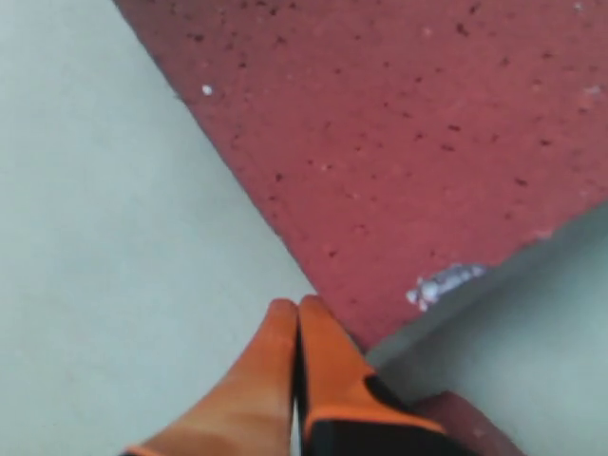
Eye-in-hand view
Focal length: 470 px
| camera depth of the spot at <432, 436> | 6.4 cm |
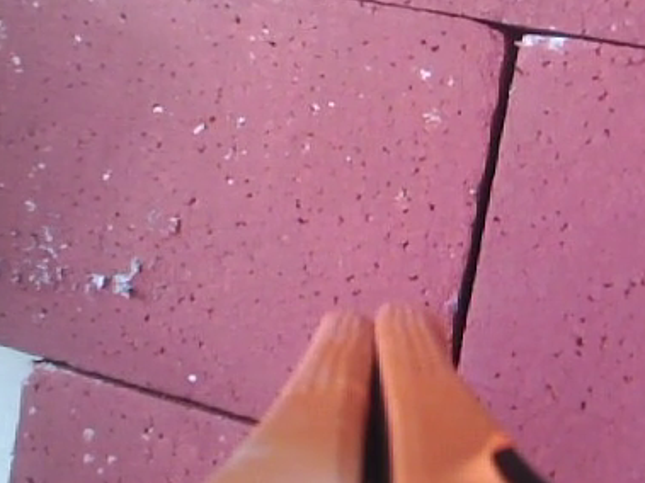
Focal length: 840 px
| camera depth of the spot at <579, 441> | 21.7 cm |
